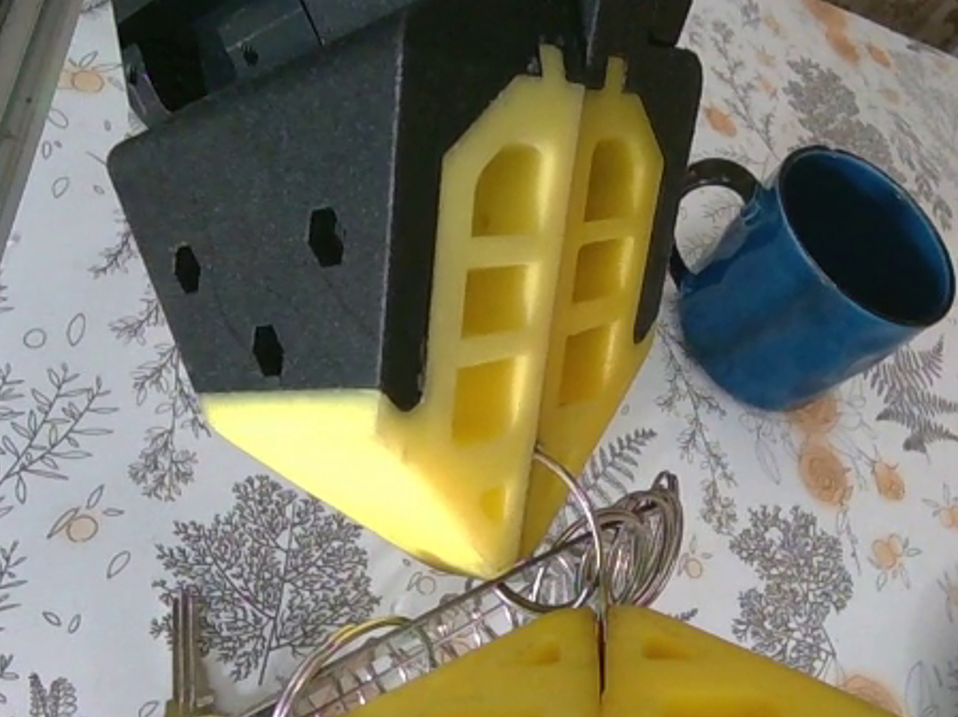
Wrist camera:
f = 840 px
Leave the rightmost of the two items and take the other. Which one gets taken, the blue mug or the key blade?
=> The key blade
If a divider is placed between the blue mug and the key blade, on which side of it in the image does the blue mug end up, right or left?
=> Right
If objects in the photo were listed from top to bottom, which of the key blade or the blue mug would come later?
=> The key blade
